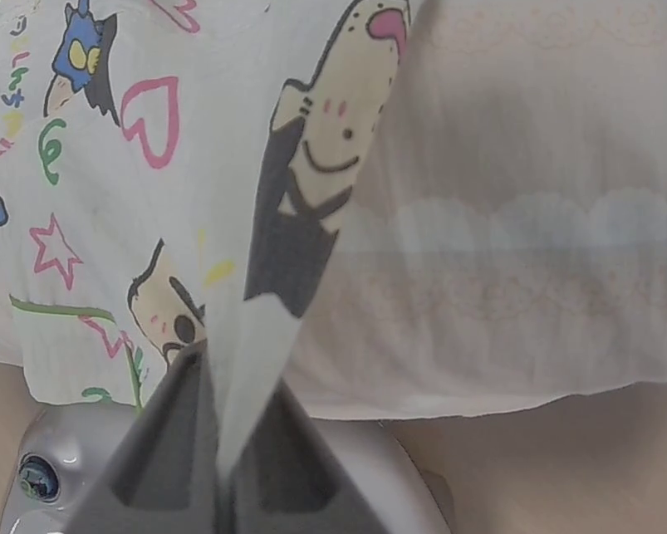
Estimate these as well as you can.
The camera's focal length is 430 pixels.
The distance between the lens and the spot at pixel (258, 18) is 11 centimetres.
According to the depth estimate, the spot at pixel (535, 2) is 12 centimetres from the camera.
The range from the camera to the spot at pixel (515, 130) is 12 centimetres.
